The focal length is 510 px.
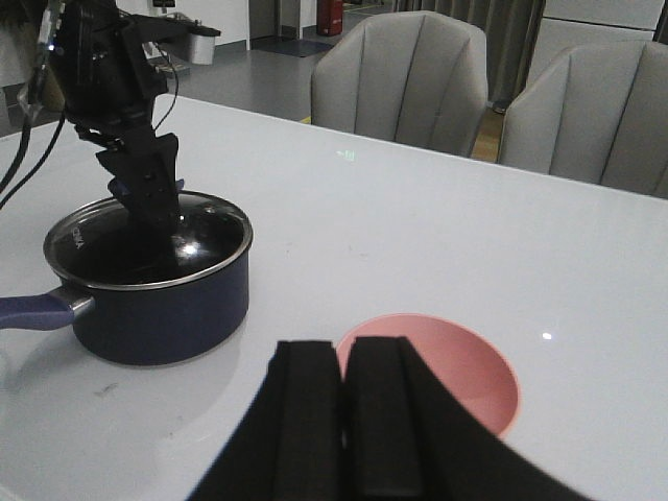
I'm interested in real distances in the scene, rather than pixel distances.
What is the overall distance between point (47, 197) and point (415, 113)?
968 mm

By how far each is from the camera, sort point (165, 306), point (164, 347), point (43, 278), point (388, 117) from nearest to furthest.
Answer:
1. point (165, 306)
2. point (164, 347)
3. point (43, 278)
4. point (388, 117)

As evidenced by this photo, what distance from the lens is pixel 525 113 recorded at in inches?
46.22

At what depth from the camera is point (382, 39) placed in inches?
54.43

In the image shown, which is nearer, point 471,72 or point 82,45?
point 82,45

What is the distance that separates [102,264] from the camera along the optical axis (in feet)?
1.53

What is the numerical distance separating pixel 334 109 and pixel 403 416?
1.39 meters

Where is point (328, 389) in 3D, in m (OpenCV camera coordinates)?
(0.000, 0.026, 0.088)

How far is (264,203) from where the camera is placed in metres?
0.72

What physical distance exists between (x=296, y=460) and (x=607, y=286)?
23.89 inches

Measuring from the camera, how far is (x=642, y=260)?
0.64m

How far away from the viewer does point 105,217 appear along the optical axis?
495mm

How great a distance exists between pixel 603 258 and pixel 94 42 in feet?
1.96

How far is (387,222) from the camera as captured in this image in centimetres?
69.4

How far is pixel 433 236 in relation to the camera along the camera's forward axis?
0.67 meters

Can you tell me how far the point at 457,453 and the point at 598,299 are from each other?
568mm

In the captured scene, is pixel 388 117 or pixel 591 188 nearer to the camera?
pixel 591 188

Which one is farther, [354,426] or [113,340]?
[113,340]

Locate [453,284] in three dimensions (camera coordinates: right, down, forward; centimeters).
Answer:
(13.7, 5.2, 57.7)

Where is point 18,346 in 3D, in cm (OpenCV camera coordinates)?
(-27.8, 9.6, 46.2)

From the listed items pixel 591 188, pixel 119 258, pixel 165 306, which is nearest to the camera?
pixel 165 306

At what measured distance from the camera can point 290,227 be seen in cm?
67.0

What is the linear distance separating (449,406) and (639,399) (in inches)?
17.73
